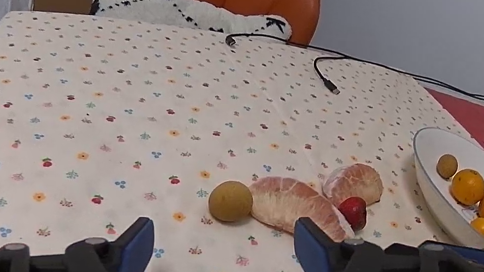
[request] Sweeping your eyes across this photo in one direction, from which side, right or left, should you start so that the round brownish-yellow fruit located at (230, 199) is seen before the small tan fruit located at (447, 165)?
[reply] Left
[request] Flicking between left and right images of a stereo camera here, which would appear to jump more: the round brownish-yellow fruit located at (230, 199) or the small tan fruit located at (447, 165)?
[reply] The round brownish-yellow fruit
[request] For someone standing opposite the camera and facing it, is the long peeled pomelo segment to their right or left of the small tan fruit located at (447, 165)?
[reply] Right
